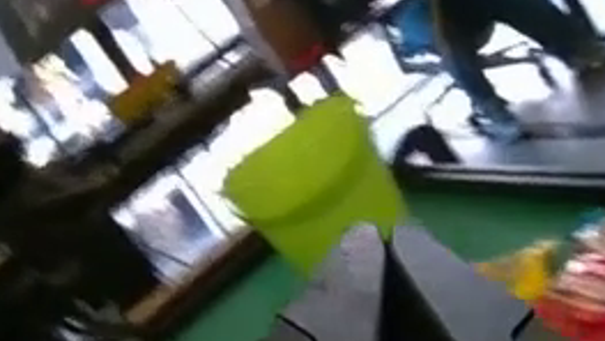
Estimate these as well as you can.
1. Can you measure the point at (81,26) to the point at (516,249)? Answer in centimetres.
96.4 cm.
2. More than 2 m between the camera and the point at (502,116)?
Yes.
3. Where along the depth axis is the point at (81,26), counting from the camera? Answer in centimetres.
126.4 cm.
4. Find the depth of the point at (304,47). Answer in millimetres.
2545 mm.
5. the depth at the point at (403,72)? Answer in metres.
3.725 m.
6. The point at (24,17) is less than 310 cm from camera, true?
Yes.
